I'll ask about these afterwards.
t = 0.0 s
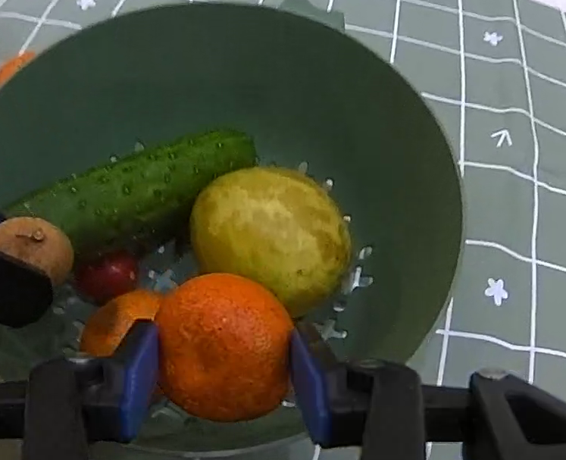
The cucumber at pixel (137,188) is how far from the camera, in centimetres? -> Roughly 22.9 cm.
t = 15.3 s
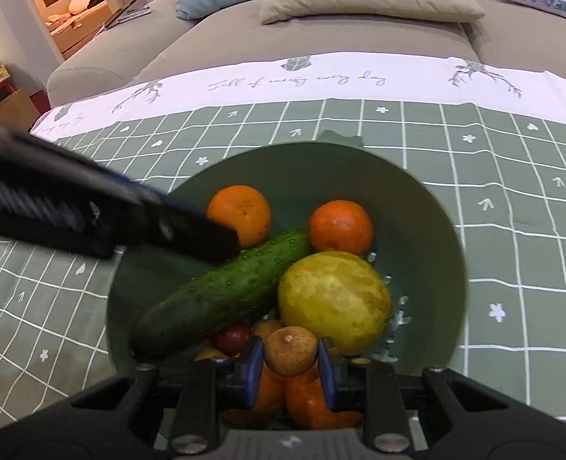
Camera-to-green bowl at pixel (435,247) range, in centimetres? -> Roughly 17.9 cm.
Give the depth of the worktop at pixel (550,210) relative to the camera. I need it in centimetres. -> Roughly 24.4 cm.
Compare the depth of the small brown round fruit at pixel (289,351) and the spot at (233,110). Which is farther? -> The spot at (233,110).
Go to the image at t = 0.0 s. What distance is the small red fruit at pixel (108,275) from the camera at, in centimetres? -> Roughly 23.5 cm.
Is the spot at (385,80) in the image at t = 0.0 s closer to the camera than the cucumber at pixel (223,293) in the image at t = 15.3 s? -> No.
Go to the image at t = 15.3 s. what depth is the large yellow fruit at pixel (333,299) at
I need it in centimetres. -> Roughly 17.7 cm.
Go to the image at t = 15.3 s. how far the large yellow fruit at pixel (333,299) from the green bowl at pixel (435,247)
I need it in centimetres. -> Roughly 6.5 cm.
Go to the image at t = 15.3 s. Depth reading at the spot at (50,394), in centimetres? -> Roughly 23.3 cm.
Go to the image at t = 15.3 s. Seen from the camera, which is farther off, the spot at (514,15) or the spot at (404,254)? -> The spot at (514,15).
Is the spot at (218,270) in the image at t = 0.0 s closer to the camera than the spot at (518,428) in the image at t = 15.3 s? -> No.
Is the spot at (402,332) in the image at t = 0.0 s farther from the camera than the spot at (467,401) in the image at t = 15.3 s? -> Yes.
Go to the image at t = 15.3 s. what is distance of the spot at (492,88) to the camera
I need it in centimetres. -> Roughly 38.1 cm.
